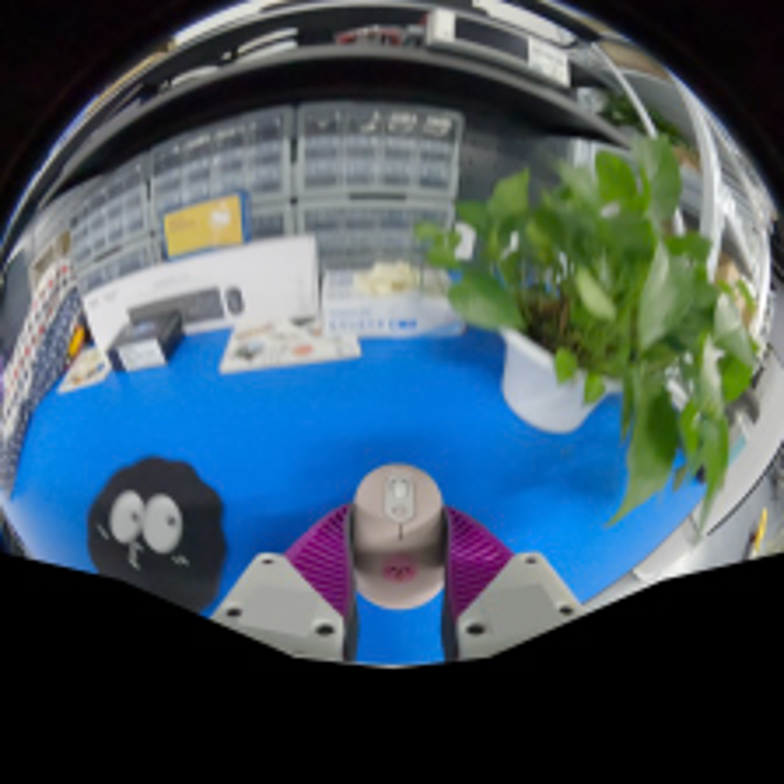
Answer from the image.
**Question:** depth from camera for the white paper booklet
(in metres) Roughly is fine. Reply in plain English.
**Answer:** Looks like 0.44 meters.

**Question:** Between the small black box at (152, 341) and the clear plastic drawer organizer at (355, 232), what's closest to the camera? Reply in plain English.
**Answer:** The small black box is nearer.

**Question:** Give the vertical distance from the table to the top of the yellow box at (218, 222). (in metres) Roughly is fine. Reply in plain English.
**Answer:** It reaches 0.22 meters.

